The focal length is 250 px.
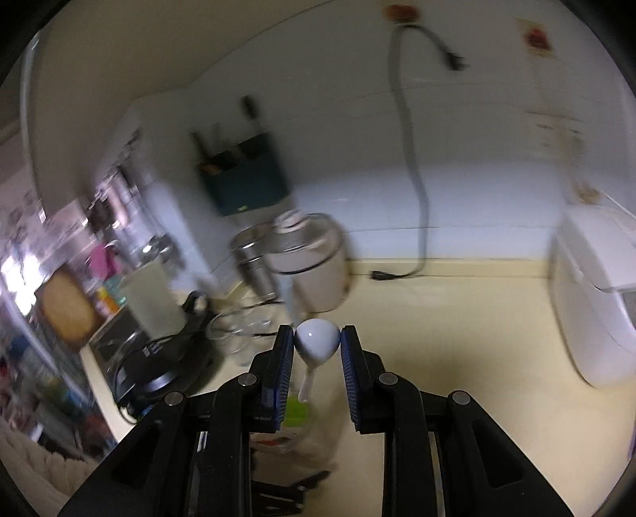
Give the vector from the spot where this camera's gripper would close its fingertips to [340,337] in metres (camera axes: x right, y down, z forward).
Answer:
(0.012, -0.001, -0.003)

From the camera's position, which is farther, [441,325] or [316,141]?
[316,141]

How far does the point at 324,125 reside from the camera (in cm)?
44.7

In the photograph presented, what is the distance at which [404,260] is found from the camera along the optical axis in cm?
55.8

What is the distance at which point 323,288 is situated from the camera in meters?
0.520

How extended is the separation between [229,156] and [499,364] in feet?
2.301

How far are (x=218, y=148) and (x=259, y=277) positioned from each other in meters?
0.377

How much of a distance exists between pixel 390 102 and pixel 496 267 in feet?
1.371

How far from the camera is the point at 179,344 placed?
17.80 inches

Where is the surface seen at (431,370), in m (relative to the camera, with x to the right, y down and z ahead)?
(0.190, 0.163, 0.350)

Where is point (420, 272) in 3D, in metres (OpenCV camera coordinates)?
(0.249, 0.003, 0.550)

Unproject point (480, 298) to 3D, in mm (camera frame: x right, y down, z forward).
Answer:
(345, 58, 431)

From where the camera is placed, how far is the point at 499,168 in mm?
343

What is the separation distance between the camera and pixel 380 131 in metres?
0.411

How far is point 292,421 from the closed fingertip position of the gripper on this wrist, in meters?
0.136

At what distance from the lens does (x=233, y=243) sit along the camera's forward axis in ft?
1.986

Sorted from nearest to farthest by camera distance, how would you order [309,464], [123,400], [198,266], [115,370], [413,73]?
[309,464] → [413,73] → [123,400] → [115,370] → [198,266]

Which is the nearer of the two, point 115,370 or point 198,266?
point 115,370

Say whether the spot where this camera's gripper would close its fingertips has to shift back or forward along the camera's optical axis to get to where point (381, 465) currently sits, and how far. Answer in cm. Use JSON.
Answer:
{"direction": "forward", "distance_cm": 11.7}

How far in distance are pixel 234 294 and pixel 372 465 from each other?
0.563m

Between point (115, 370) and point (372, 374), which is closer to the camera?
point (372, 374)

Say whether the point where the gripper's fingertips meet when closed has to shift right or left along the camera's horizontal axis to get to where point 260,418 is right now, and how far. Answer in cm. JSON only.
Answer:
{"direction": "left", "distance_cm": 1.9}

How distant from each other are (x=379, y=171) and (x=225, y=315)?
1.440ft

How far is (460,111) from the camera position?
31.7cm

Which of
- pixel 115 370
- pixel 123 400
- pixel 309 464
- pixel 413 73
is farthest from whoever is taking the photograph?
pixel 115 370

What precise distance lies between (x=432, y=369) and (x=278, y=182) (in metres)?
0.495

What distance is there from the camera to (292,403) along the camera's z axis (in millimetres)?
213
